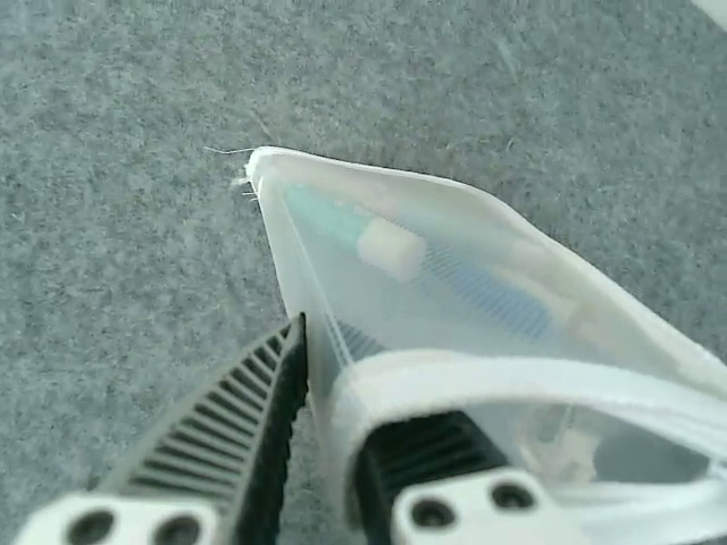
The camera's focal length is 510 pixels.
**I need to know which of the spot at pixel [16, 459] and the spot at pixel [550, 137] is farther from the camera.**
spot at pixel [550, 137]

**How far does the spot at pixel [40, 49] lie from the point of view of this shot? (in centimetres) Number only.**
24.1

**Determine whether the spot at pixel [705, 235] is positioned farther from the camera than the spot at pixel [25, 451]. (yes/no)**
yes

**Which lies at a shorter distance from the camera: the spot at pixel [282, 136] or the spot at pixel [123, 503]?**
spot at pixel [123, 503]

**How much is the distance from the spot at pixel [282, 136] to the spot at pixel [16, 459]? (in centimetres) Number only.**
19.2

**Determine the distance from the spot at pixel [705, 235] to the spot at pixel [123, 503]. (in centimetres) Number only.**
34.2

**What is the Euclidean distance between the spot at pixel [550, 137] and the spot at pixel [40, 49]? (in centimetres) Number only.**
26.6

